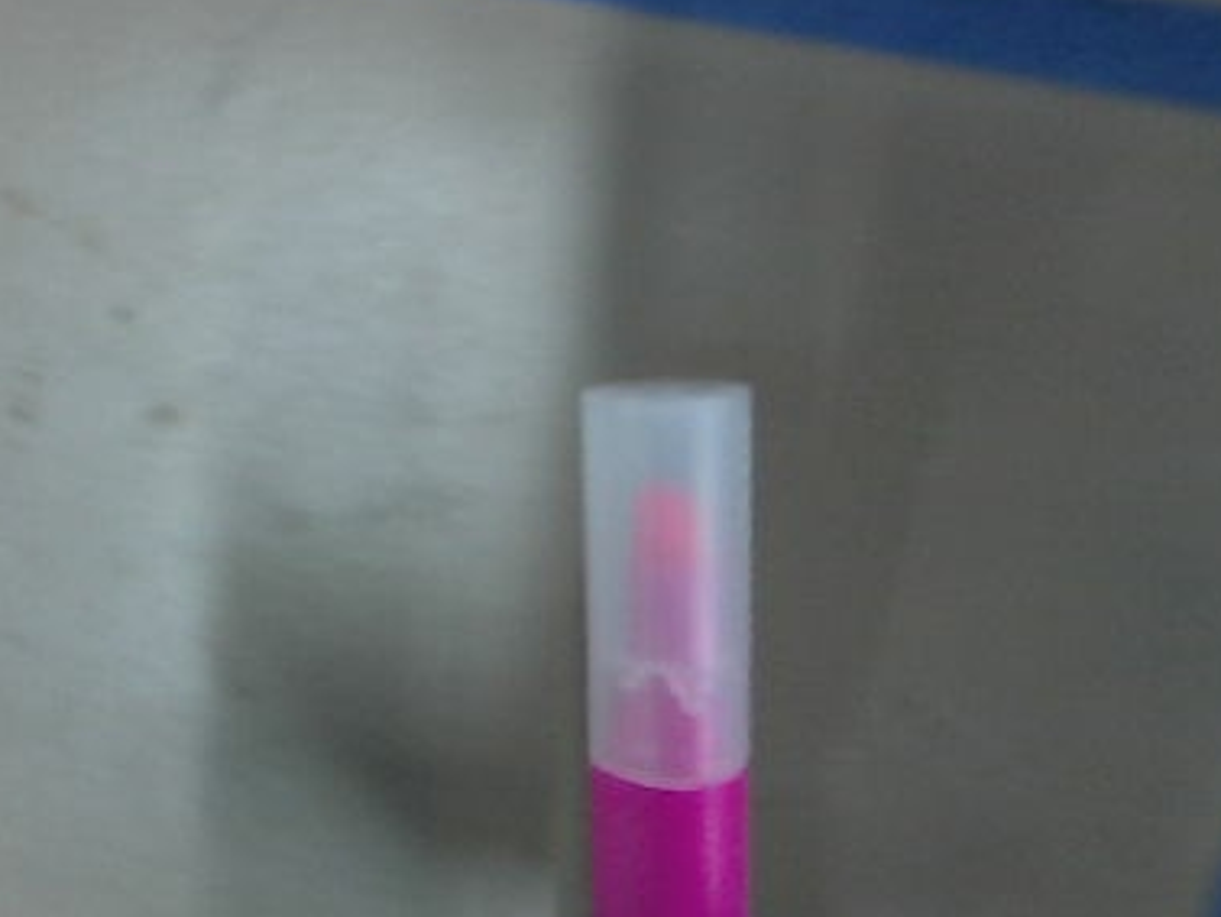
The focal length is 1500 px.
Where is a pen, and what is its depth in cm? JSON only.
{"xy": [665, 445], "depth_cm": 13.3}
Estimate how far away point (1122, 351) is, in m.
0.159
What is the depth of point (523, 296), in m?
0.159
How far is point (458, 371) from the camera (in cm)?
16.1
